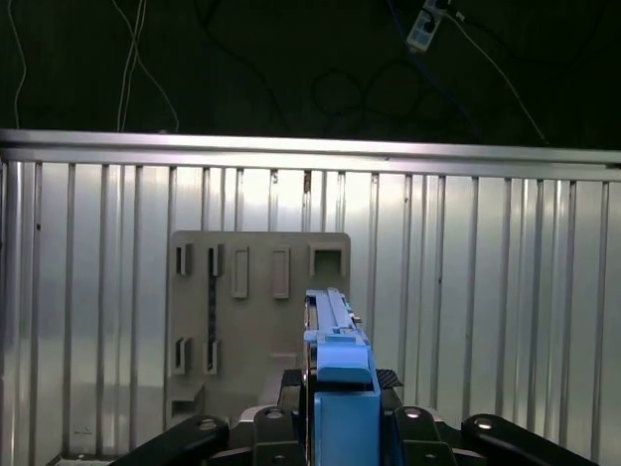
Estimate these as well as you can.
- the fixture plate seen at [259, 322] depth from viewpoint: 45.8 cm
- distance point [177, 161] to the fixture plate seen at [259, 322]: 21.3 cm
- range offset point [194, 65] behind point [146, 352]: 83.9 cm
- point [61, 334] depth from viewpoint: 46.5 cm
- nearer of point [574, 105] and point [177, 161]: point [177, 161]
